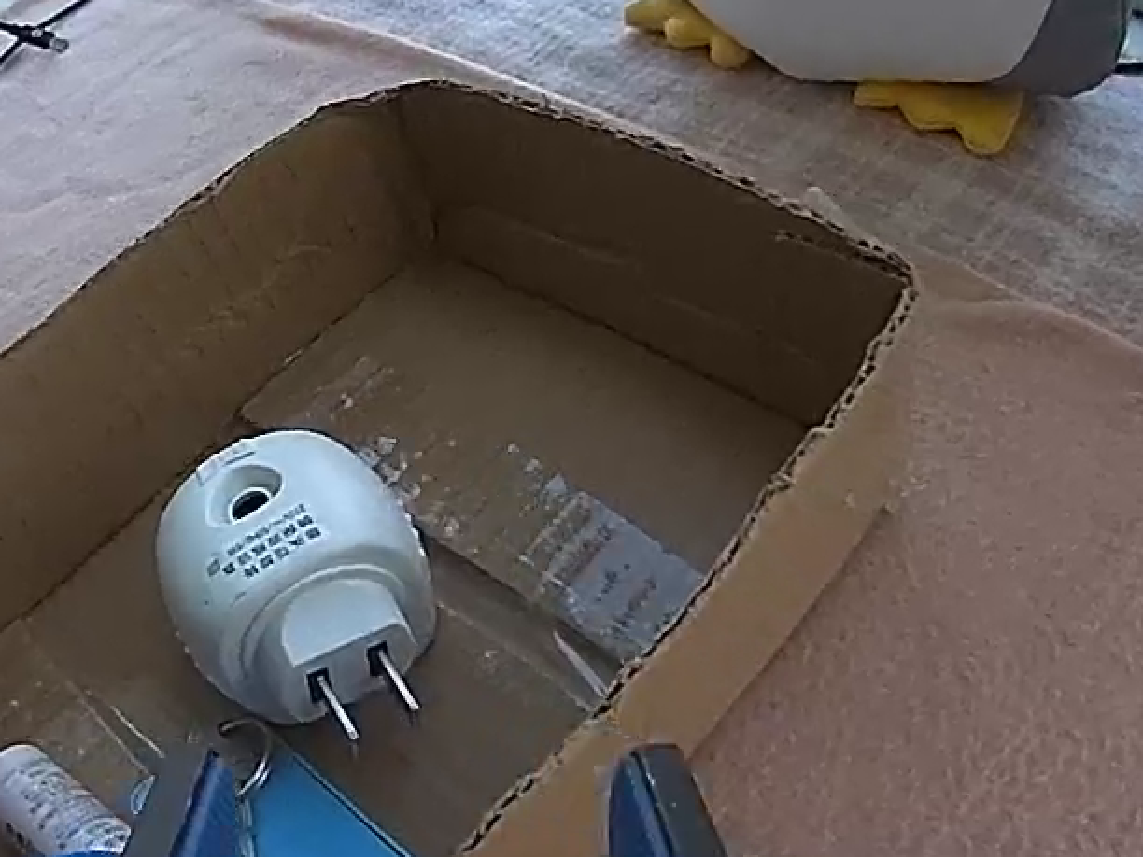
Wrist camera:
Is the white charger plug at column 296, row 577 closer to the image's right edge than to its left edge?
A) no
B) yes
A

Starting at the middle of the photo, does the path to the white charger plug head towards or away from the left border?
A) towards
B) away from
A

